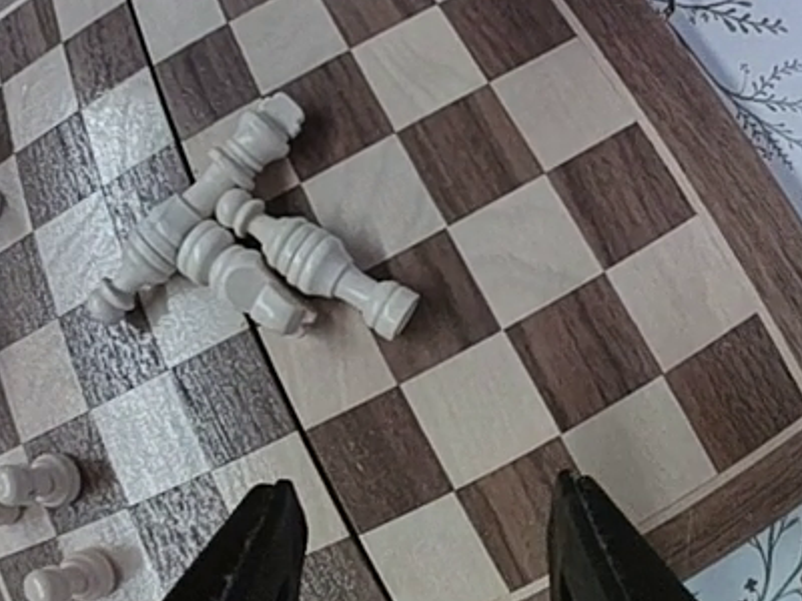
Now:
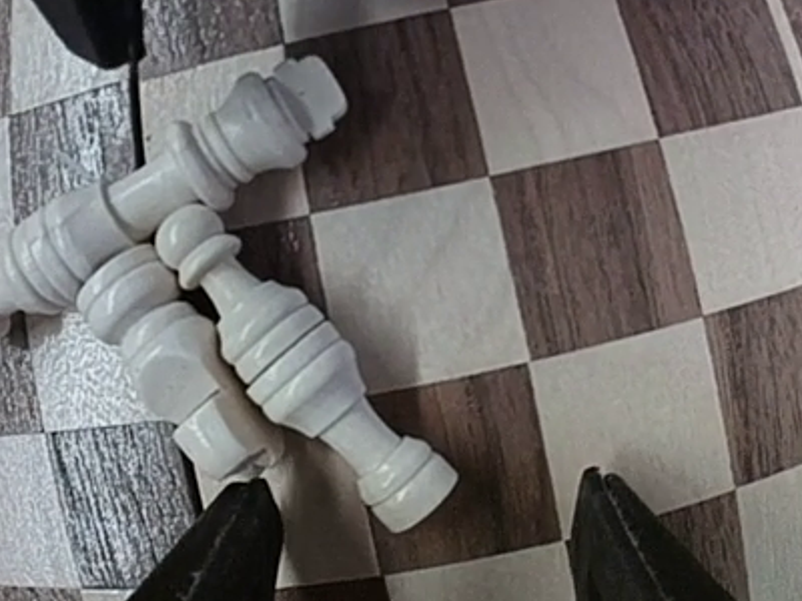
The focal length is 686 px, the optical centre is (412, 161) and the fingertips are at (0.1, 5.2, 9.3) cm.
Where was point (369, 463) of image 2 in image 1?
[362, 299]
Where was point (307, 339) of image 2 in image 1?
[311, 236]
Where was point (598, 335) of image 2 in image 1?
[483, 200]
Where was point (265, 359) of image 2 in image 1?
[290, 253]
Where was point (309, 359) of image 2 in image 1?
[314, 246]
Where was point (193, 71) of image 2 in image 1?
[212, 126]
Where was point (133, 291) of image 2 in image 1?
[209, 242]
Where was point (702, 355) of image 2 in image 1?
[552, 195]
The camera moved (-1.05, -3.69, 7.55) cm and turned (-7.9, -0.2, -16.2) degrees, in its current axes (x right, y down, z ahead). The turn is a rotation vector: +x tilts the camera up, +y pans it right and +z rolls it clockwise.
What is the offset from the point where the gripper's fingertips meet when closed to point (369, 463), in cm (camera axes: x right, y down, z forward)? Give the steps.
In image 1: (362, 299)
Lens distortion: noticeable, but triangulation still works here
Corrected for the turn = (362, 299) rotated by (7.9, 0.2, 16.2) degrees = (342, 185)
Shift in y = 185 - 463 = -278 px
Pixels from centre = 185 - 161 = 24 px
Depth = (focal length × move down - pixels from centre × move ahead) / shift = (686 × (-3.69) - 24 × 7.55) / (-278) = (-2531.34 - 181.2) / (-278) = -2712.54 / (-278) = 9.8 cm
Right of the camera ≈ -0.7 cm
Down from the camera ≈ 4.6 cm
Offset = (right, down, depth) - fingertips = (-0.7, 4.6, 9.8) - (0.1, 5.2, 9.3) = (-0.8, -0.6, 0.5) cm
If I closed now, would that point be between the fingertips? maybe
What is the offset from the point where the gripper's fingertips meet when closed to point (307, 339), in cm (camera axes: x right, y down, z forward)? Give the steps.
In image 1: (311, 236)
Lens distortion: small
Corrected for the turn = (311, 236) rotated by (7.9, 0.2, 16.2) degrees = (310, 112)
Shift in y = 112 - 339 = -227 px
Pixels from centre = 112 - 161 = -49 px
Depth = (focal length × move down - pixels from centre × move ahead) / shift = (686 × (-3.69) - (-49) × 7.55) / (-227) = (-2531.34 - (-369.95)) / (-227) = -2161.39 / (-227) = 9.5 cm
Right of the camera = (x - centre x) × depth / focal length = (307 - 412) × 9.5 / 686 = -1.5 cm
Down from the camera = (y - centre y) × depth / focal length = (339 - 161) × 9.5 / 686 = 2.5 cm
Offset = (right, down, depth) - fingertips = (-1.5, 2.5, 9.5) - (0.1, 5.2, 9.3) = (-1.6, -2.7, 0.2) cm
If I closed now, would that point be between the fingertips? no
